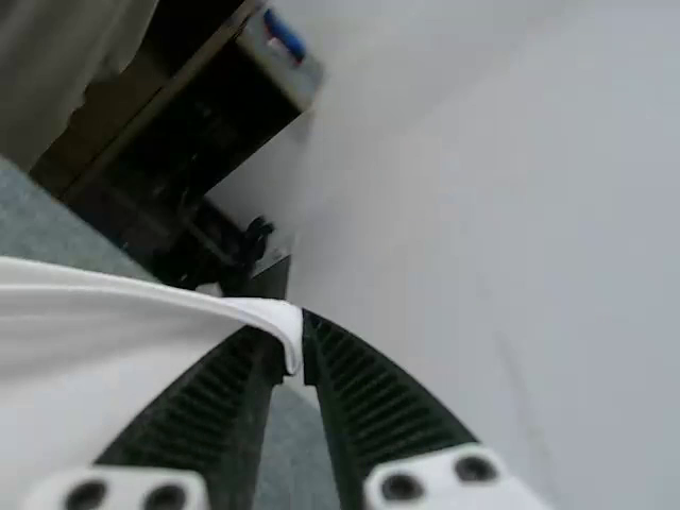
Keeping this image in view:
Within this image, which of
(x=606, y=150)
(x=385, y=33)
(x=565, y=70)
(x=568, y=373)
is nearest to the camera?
(x=568, y=373)

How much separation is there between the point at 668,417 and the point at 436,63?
82.8cm

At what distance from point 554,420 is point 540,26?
27.21 inches

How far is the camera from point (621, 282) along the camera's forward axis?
20.81 inches

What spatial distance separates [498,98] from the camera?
0.85 metres

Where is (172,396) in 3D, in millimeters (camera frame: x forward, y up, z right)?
(94, -29, -31)

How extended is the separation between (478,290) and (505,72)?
0.44 m

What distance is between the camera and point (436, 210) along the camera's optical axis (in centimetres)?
81.8

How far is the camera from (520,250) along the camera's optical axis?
64.7 cm

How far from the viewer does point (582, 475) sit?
0.46 meters

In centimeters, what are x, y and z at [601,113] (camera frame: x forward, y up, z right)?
(66.9, 18.7, 37.1)

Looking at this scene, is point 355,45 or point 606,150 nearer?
point 606,150

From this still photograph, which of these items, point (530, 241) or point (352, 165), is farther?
point (352, 165)

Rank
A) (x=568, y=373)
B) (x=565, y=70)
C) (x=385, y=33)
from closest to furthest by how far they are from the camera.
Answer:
(x=568, y=373) < (x=565, y=70) < (x=385, y=33)

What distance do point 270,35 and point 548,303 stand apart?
1.10 metres

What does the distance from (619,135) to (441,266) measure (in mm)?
291

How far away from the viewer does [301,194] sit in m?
1.19

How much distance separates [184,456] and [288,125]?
1.36 meters

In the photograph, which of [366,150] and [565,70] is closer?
[565,70]

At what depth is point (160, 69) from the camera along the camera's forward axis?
1242 millimetres

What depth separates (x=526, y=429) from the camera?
51.8 cm

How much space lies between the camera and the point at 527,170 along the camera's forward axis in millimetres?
714

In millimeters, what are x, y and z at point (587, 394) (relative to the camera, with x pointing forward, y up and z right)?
(494, -149, 259)
